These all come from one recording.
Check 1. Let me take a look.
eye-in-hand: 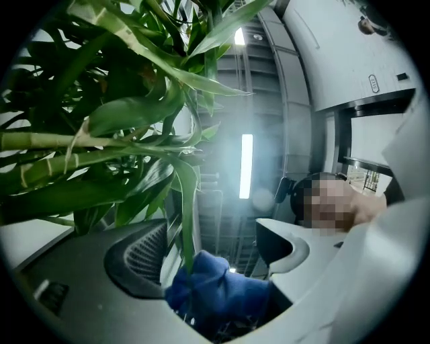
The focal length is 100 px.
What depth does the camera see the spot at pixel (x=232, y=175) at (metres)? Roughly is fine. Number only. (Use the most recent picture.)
2.2
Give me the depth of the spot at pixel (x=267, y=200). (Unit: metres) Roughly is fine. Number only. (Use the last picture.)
2.3
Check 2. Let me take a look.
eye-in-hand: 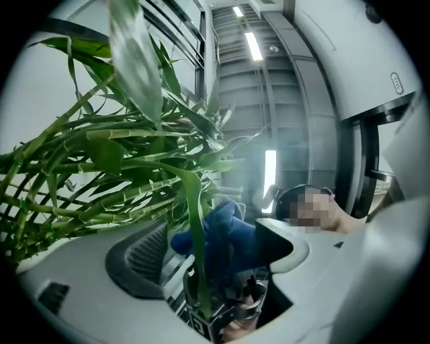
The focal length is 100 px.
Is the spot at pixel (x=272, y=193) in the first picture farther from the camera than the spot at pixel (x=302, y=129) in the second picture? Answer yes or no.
yes
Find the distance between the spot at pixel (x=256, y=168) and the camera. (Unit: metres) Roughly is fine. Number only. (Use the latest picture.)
2.1
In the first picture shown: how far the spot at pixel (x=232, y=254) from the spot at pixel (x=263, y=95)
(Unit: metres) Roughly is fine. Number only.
4.4
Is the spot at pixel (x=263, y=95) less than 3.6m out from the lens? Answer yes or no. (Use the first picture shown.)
yes
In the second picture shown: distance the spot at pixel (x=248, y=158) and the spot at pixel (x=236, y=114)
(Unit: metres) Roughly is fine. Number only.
1.0
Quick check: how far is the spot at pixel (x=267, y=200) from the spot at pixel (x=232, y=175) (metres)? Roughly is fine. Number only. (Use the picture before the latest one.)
1.1
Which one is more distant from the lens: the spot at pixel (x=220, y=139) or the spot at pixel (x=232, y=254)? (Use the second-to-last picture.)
spot at pixel (x=232, y=254)
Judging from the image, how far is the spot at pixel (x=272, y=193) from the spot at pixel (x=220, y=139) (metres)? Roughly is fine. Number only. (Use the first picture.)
1.8
